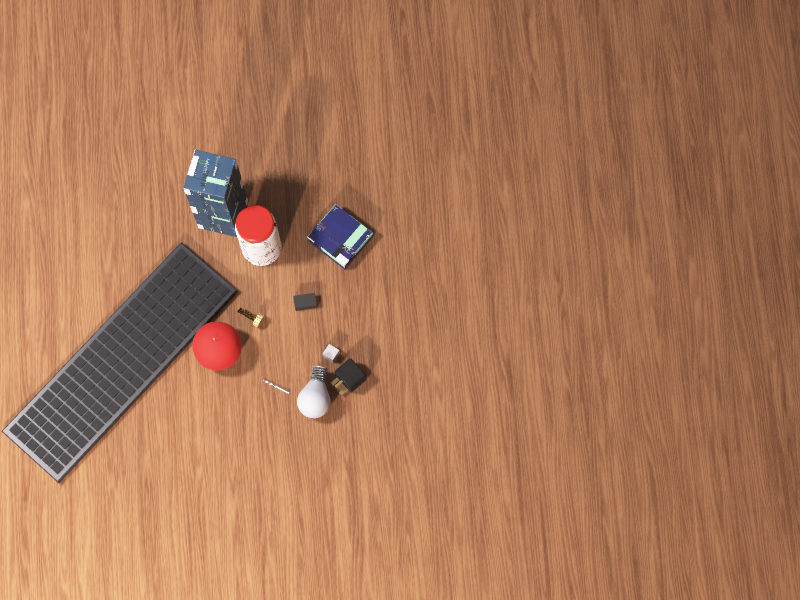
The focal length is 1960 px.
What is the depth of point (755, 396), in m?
3.225
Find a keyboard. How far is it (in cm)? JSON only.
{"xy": [119, 362], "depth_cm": 324.5}
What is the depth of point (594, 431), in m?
3.214
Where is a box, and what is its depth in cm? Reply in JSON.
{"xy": [340, 236], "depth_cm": 328.9}
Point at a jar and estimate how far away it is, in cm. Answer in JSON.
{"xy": [258, 235], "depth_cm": 317.7}
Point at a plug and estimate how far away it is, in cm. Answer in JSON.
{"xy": [349, 376], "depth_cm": 321.3}
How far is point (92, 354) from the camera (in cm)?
325.0
